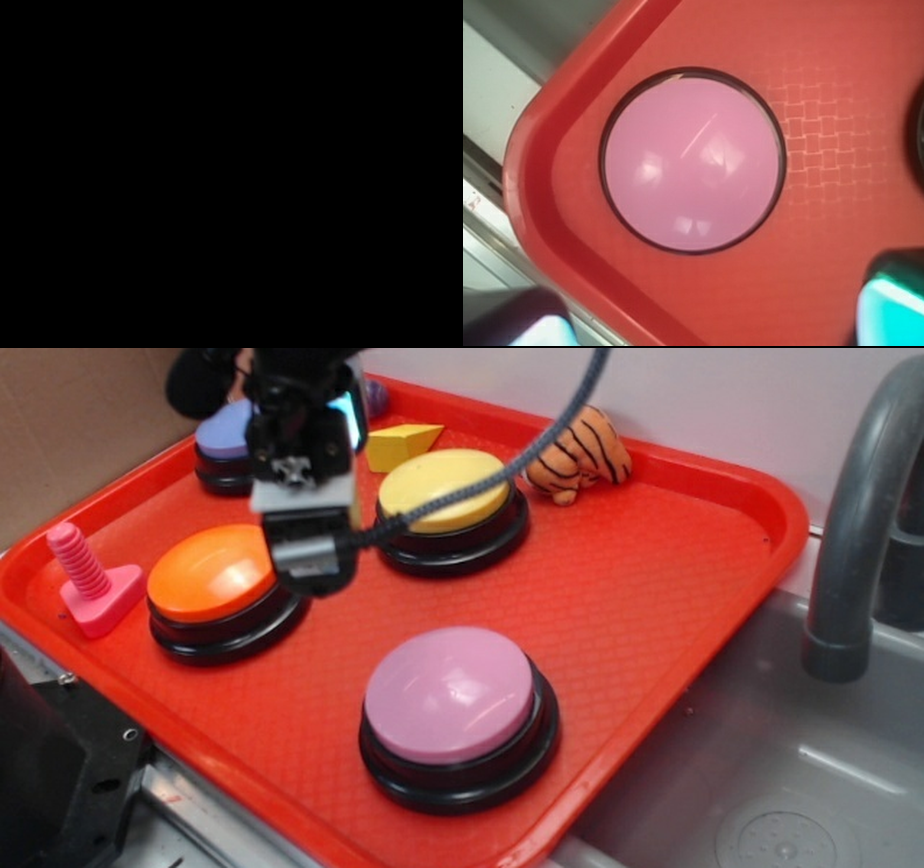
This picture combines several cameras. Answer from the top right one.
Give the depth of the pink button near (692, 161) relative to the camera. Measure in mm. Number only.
151

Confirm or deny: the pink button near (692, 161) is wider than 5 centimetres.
Yes.

